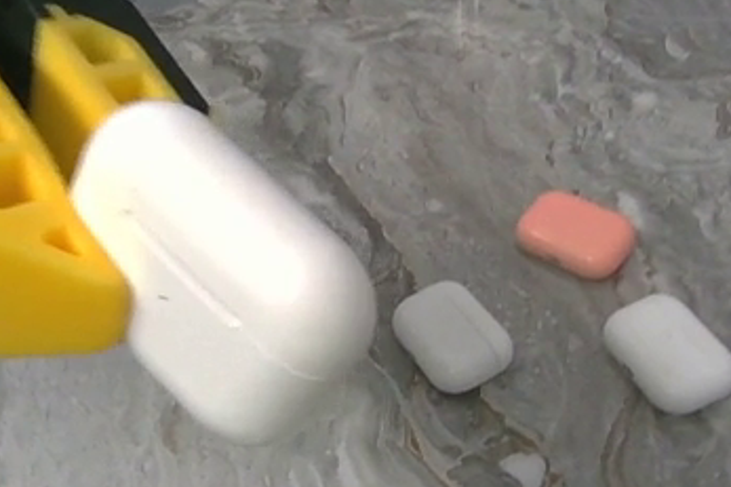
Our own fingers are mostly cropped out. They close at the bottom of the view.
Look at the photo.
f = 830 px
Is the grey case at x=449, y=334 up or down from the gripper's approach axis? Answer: Down
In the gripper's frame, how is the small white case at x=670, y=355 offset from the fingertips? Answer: 14.1 cm to the right; 16.5 cm down; 23.3 cm forward
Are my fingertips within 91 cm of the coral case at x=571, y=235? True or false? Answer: True
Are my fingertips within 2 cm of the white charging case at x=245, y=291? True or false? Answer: False
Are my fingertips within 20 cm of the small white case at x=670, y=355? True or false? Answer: False
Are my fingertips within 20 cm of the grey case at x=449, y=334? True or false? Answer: False
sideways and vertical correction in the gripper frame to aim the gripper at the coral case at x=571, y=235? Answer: 11.2 cm to the right; 14.8 cm down
